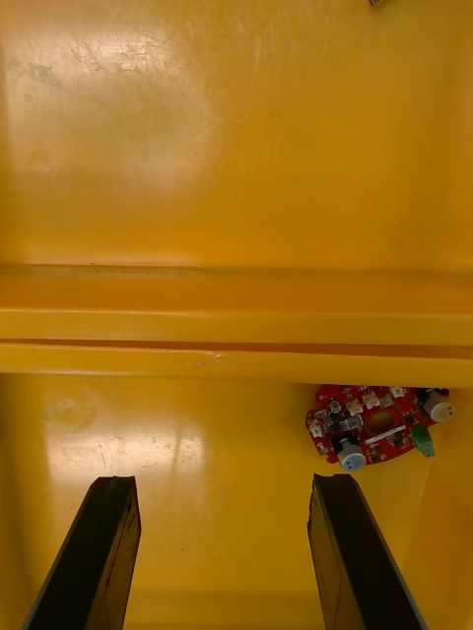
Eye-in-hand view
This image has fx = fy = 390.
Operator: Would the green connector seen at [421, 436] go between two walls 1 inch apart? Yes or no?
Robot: Yes.
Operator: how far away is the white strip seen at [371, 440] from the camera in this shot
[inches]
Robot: Around 10.2 inches.
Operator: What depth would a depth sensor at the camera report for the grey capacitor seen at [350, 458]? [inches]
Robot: Around 9.6 inches.
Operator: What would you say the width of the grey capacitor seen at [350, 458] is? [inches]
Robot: Around 0.6 inches.
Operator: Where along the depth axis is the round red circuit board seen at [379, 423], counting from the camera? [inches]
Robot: Around 10.1 inches.
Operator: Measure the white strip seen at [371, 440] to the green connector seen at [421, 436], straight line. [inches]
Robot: Around 1.2 inches.
